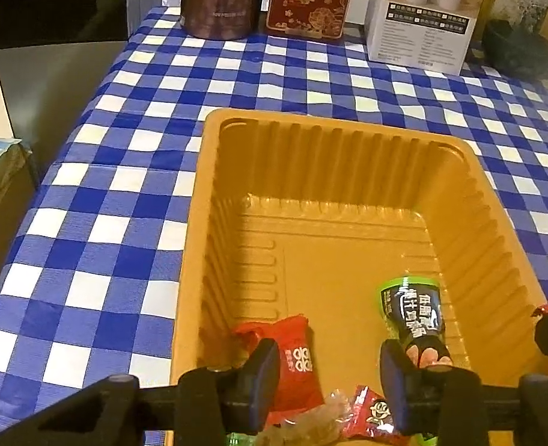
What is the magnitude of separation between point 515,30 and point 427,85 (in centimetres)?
19.0

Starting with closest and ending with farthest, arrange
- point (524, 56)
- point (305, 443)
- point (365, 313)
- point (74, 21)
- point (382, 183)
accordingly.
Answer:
1. point (305, 443)
2. point (365, 313)
3. point (382, 183)
4. point (524, 56)
5. point (74, 21)

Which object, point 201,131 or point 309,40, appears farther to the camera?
point 309,40

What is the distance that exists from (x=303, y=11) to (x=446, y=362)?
49.0 centimetres

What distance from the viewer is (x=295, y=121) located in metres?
0.333

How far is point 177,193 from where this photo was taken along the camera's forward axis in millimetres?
359

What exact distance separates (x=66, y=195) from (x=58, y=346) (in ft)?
0.452

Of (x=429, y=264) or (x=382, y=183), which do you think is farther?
(x=382, y=183)

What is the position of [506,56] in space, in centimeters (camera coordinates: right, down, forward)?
(34.6, -26.0, 58.5)

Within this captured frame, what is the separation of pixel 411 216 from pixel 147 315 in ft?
0.755

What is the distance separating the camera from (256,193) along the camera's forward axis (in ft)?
1.184

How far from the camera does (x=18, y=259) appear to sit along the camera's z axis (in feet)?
0.973

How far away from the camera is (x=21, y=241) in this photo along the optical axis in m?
0.308

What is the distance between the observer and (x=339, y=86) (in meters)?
0.513

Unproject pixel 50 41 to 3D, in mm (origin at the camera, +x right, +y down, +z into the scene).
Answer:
(-438, -346, 736)

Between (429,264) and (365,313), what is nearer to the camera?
(365,313)

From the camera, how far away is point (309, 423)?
22.7 cm

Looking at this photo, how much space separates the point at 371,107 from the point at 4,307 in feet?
1.356

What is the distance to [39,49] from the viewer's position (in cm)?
74.5

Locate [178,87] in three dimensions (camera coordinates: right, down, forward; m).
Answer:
(-0.108, -0.148, 0.473)

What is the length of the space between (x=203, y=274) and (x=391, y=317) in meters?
0.130

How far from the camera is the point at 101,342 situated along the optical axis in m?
0.261

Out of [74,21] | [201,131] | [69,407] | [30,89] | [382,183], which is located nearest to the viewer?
[69,407]
